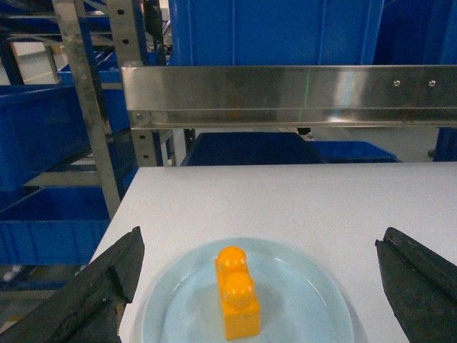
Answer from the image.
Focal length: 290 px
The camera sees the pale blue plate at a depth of 281mm.
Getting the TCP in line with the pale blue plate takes 62mm to the right and 175mm down.
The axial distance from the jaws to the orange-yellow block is 74mm.
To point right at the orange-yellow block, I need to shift 7mm to the left and 132mm down.
